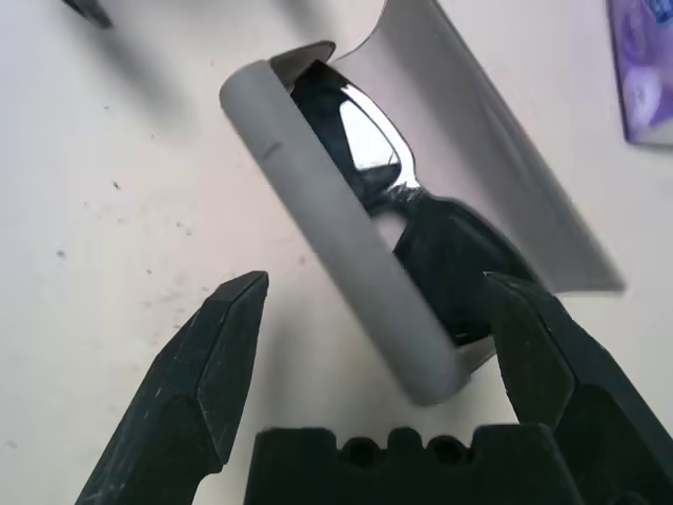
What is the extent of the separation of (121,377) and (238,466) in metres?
0.055

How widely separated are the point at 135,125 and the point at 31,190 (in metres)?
0.046

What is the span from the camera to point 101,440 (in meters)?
0.146

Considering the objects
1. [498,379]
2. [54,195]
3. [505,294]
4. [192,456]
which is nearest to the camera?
[192,456]

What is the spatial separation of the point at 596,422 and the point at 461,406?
0.120 m

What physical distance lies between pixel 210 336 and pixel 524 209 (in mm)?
171

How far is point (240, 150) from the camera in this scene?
0.587 feet

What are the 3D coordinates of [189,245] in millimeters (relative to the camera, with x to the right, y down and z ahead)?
(-57, -1, 166)

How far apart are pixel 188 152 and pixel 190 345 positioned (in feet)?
0.362

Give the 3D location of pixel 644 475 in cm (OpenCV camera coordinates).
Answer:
(4.8, 3.5, 6.3)

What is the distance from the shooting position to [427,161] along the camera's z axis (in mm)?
198

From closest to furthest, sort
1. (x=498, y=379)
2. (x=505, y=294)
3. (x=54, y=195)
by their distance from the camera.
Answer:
(x=505, y=294), (x=54, y=195), (x=498, y=379)

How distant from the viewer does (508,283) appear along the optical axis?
0.111 meters

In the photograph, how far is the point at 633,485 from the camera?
0.065 metres

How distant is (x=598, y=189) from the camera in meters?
0.231

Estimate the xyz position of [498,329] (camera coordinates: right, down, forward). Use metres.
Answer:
(0.046, 0.022, 0.113)

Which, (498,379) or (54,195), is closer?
(54,195)

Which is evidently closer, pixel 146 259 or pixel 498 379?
pixel 146 259

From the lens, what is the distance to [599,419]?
0.241ft

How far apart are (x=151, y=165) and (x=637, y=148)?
268 millimetres

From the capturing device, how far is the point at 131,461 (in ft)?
0.205

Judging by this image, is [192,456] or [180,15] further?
[180,15]

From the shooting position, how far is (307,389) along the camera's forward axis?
0.169m
